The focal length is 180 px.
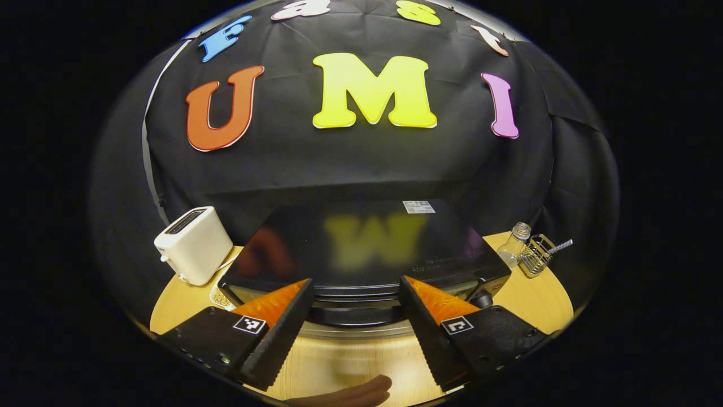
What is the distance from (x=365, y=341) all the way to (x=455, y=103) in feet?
2.085

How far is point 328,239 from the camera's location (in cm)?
19.7

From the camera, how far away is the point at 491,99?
1.121 ft

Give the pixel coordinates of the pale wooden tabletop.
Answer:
(531, 299)

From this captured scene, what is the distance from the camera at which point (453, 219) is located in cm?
23.0

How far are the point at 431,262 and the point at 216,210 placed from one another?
59.1 centimetres

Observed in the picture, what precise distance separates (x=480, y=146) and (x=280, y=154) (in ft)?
1.806

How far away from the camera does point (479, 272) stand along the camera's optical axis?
0.434 ft

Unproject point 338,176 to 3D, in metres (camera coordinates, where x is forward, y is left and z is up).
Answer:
(0.432, 0.052, 0.082)

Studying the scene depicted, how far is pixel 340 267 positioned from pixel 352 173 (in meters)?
0.316

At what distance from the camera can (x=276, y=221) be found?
9.34 inches

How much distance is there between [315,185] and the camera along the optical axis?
0.436 metres

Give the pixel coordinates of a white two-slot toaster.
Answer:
(192, 244)

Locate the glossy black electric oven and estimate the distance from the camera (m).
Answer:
[361, 249], 0.181 m

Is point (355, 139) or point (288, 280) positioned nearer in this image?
point (288, 280)

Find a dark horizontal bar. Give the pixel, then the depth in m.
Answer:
(356, 315), 0.148 m

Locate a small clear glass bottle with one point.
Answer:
[515, 243]

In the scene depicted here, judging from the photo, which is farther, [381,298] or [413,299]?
[381,298]

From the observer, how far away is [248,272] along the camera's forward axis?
0.143 metres

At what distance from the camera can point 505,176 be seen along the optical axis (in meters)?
0.454

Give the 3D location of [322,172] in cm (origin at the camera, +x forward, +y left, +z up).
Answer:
(42.6, 9.0, 9.3)

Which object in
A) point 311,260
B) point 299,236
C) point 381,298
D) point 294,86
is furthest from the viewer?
point 294,86
